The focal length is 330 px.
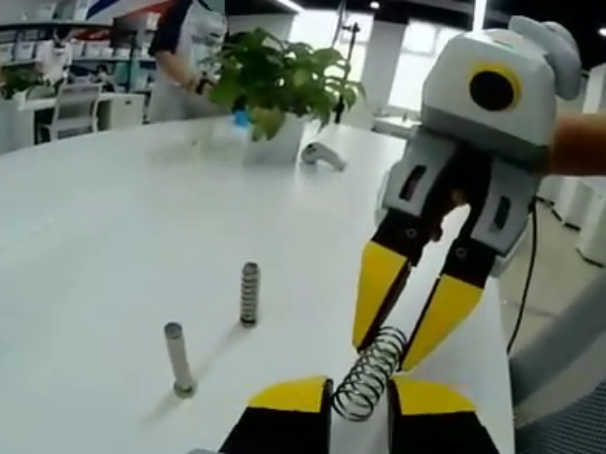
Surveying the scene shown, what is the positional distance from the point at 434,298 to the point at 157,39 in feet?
4.662

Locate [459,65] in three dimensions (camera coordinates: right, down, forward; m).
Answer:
(0.072, -0.079, 0.131)

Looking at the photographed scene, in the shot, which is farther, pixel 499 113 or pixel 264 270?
pixel 264 270

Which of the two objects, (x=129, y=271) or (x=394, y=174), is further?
(x=129, y=271)

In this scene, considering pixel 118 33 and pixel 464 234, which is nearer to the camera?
pixel 464 234

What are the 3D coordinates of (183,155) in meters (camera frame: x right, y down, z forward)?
(-0.297, -0.169, 0.755)

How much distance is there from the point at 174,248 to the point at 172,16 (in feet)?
3.962

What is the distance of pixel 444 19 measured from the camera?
4045 millimetres

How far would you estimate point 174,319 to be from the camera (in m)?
0.264

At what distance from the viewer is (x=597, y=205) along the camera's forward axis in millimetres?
2557

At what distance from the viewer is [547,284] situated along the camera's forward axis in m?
2.035

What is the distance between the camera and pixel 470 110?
0.466ft

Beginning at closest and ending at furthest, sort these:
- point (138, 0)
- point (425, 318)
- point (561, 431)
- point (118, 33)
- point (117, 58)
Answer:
point (425, 318), point (561, 431), point (118, 33), point (117, 58), point (138, 0)

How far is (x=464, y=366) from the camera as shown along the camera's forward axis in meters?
0.242

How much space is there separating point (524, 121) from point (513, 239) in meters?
0.060

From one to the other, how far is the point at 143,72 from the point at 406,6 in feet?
13.274

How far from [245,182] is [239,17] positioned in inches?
230.34

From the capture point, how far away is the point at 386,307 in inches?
5.41

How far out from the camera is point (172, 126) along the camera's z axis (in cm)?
115.0

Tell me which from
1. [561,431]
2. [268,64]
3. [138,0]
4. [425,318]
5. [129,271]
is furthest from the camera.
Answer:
[138,0]

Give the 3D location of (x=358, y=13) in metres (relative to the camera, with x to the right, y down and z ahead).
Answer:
(0.752, -3.549, 4.559)

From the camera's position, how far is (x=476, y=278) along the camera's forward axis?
0.130 m

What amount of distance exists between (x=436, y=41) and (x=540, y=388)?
5355mm
